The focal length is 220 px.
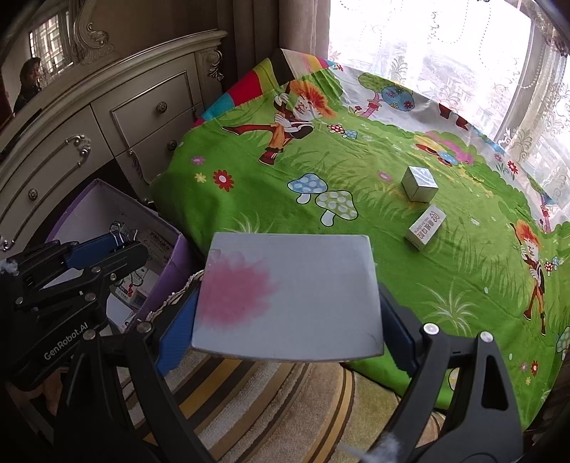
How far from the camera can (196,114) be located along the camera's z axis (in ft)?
1.68

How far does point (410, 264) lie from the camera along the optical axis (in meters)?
0.23

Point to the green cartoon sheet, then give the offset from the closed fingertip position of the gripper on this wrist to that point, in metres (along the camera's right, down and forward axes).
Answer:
(356,142), offset (0.126, -0.183, 0.249)

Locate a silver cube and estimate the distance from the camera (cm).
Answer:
(419, 184), 26.7 cm

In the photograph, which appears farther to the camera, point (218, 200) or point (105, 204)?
point (105, 204)

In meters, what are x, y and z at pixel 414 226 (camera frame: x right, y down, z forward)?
(0.160, 0.007, 0.245)

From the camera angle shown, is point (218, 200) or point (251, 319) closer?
point (251, 319)

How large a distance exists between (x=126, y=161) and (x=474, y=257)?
701 mm

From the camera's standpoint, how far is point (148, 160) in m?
0.44

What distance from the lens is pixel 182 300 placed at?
0.292ft

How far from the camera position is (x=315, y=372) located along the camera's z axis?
0.14 metres

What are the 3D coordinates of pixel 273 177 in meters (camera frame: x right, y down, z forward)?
(-0.021, -0.062, 0.305)

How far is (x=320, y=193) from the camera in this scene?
293 mm

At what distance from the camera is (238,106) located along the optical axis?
0.36 meters

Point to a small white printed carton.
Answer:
(426, 228)

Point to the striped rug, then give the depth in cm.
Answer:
(271, 402), 10.8 cm

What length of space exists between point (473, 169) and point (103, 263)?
638 mm

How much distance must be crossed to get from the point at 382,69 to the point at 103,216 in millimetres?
828

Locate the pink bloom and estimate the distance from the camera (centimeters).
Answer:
(235, 291), 9.9 centimeters

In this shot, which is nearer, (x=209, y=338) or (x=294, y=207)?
(x=209, y=338)

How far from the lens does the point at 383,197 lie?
0.29 metres

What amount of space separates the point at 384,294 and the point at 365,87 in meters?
0.61
